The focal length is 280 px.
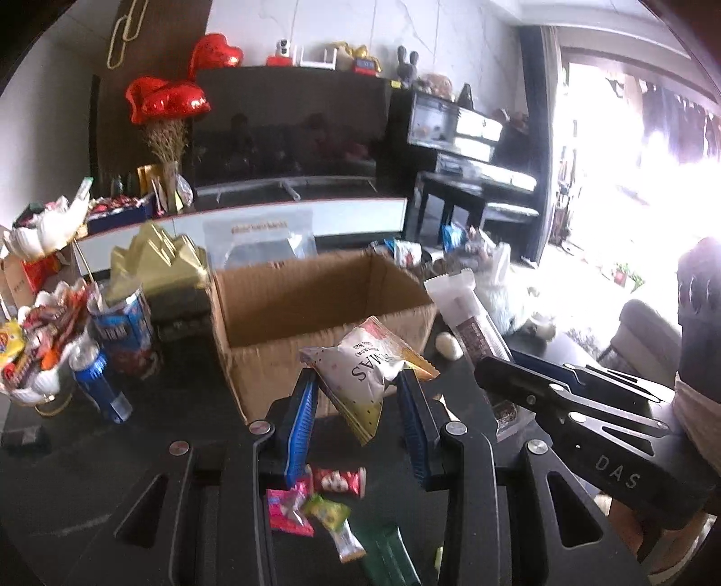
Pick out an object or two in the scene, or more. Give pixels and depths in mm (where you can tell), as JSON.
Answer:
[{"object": "white snack pouch", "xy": [370, 370], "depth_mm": 111}, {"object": "desk", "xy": [90, 451]}]

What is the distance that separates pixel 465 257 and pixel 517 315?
199mm

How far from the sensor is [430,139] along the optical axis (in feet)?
5.049

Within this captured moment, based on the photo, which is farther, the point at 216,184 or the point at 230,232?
the point at 216,184

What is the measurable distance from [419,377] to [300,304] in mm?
286

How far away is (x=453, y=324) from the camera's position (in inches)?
6.18

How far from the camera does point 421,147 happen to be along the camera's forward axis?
4.570ft

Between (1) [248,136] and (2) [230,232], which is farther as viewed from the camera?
(1) [248,136]

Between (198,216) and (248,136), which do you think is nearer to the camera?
(198,216)

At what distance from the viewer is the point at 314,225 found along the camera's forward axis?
4.680 feet

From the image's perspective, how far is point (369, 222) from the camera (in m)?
1.555

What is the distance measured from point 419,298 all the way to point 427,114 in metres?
1.672

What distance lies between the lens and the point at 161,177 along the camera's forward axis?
108.8 cm

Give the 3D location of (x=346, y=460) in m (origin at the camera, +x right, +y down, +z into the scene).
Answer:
(-0.013, 0.180, 0.289)

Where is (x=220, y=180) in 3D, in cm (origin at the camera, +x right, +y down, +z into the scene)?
(-78.1, -71.5, 132.4)

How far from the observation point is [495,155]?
5.941ft

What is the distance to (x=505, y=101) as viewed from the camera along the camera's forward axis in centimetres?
171.9

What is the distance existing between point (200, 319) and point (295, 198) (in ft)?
3.723
